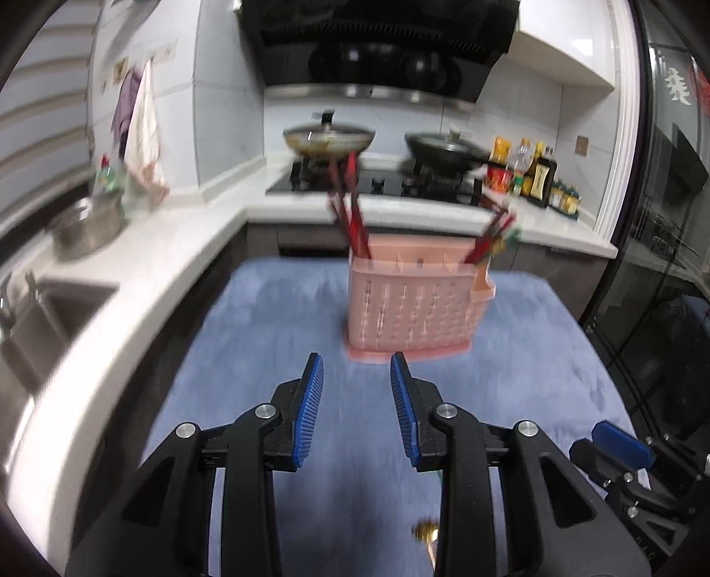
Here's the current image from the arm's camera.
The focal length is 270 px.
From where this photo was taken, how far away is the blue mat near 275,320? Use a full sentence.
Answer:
In camera coordinates, the blue mat near 275,320 has a depth of 405 mm.
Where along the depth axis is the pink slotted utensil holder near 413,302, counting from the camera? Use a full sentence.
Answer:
By my estimate, the pink slotted utensil holder near 413,302 is 299 mm from the camera.
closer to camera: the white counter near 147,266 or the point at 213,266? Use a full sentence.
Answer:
Of the point at 213,266 and the white counter near 147,266, the one nearer the lens is the white counter near 147,266.
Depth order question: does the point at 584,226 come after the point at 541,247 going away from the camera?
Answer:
yes
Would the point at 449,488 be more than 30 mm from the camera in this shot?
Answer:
yes
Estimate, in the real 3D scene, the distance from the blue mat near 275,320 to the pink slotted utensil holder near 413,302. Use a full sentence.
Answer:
The straight-line distance between the blue mat near 275,320 and the pink slotted utensil holder near 413,302 is 217 mm.
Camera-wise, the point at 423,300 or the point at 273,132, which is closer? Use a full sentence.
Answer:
Looking at the point at 423,300 and the point at 273,132, what sits nearer the lens is the point at 423,300.
